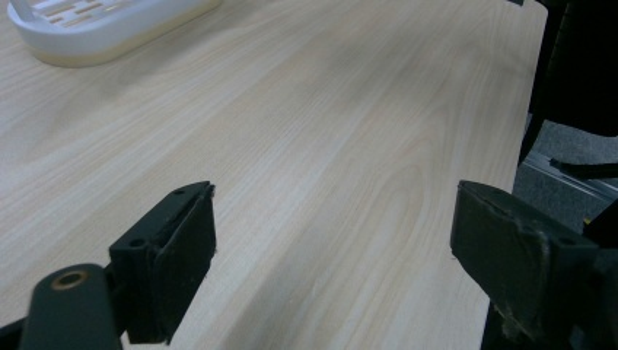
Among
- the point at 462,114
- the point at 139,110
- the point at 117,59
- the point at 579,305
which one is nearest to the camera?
the point at 579,305

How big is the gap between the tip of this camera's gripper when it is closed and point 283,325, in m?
0.067

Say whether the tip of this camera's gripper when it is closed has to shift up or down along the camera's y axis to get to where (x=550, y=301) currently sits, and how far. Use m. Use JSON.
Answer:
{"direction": "down", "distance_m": 0.018}

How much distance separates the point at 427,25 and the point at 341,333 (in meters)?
0.311

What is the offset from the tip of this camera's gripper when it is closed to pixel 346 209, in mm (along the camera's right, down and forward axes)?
(11, 12, 65)

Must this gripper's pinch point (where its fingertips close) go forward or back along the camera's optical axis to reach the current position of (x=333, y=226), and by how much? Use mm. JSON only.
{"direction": "forward", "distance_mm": 57}

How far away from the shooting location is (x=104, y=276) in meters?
0.061

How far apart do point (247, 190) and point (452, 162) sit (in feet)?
0.453

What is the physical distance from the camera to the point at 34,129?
178 mm

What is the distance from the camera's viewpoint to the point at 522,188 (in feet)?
3.582

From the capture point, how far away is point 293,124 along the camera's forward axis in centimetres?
21.1

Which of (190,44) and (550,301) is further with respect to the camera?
(190,44)

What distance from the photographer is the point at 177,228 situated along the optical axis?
0.074 meters

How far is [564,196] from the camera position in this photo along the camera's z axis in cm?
109.8

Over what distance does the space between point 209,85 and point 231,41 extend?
58 millimetres

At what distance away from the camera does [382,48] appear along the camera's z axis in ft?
0.938

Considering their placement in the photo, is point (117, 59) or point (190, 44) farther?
point (190, 44)

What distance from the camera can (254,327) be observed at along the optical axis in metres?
0.136

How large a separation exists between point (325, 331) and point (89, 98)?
0.645 feet

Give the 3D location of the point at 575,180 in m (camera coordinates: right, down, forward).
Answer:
(0.966, 0.018, 1.140)

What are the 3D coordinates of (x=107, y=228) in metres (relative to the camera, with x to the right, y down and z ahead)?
(-0.097, 0.026, 0.151)

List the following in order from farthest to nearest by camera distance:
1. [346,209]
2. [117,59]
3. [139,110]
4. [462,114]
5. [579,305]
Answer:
1. [462,114]
2. [117,59]
3. [139,110]
4. [346,209]
5. [579,305]

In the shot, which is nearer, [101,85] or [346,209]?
[346,209]

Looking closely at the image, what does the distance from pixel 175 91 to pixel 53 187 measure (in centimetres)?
9.2

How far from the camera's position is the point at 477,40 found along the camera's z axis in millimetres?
324

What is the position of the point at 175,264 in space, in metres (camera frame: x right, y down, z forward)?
(-0.030, 0.020, 0.072)

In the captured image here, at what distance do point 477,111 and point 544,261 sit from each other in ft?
0.722
